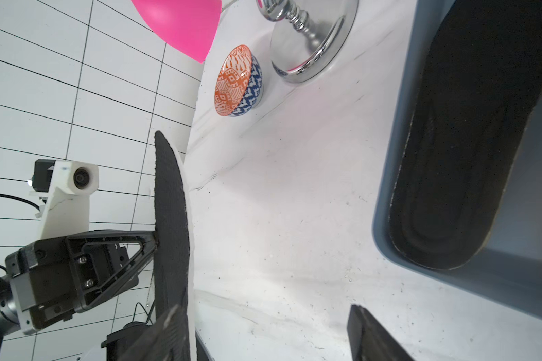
How far away along the pointing direction is the blue-grey storage box at (509,273) from the gripper fingertips?
[A] 2.4 inches
[B] 0.6 inches
[C] 1.5 inches
[D] 0.9 inches
A
is the blue-grey storage box at (509,273) on the gripper's right side
[A] No
[B] Yes
B
